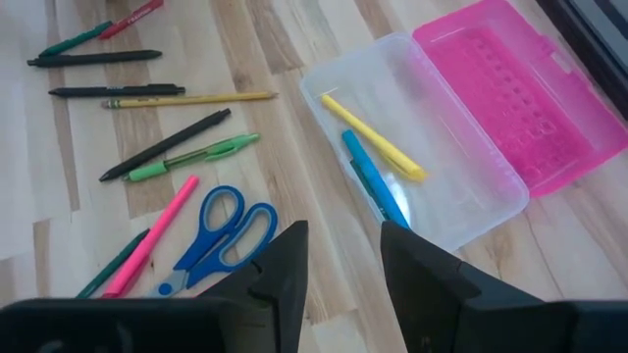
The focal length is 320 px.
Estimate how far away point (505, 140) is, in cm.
33.7
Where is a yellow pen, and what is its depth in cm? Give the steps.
Location: (402, 163)
Edges: (322, 100), (423, 180)
Size in the image = sqrt((423 - 322)^2 + (180 - 100)^2) = 129 px
True size: about 13.6 cm
Depth = focal length * true size / size in the image = 320 * 13.6 / 129 = 33.7 cm
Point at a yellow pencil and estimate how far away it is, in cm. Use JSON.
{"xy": [173, 101], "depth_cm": 34.4}
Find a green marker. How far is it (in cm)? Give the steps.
Location: (223, 148)
Edges: (129, 180), (259, 137)
Size in the image = sqrt((259 - 129)^2 + (180 - 137)^2) = 137 px
True size: about 13.3 cm
Depth = focal length * true size / size in the image = 320 * 13.3 / 137 = 31.1 cm
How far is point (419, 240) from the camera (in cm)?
8.9
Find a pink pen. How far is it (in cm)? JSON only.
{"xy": [130, 273], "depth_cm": 28.1}
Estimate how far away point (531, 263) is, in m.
0.301
